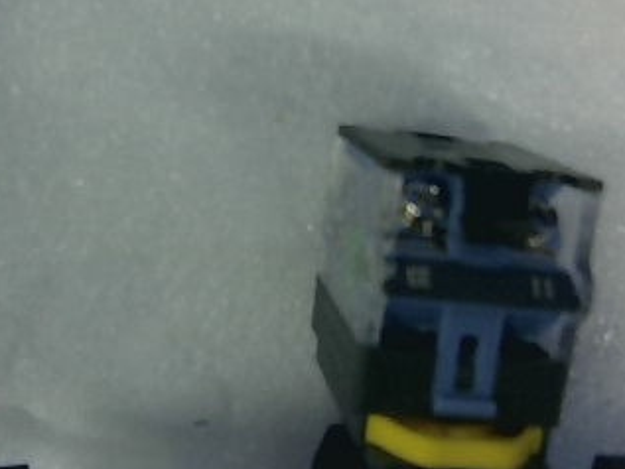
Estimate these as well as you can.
[request] From where this photo was taken, how far away is the red button at x=456, y=274 in mm?
[reply] 122
[request] With the spot at x=562, y=235 as zero, what's the depth of the spot at x=131, y=306 in mm?
[reply] 27
[request] Estimate depth: the spot at x=515, y=42. I need it in mm.
[reply] 153
